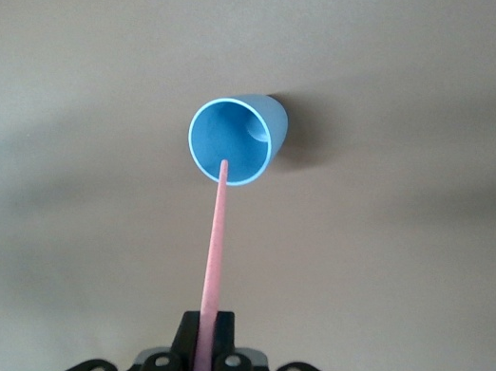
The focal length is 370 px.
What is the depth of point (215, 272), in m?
0.182
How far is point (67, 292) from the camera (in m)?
0.670
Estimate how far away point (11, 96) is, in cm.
53.9
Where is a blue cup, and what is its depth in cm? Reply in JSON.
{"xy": [241, 130], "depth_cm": 40.1}
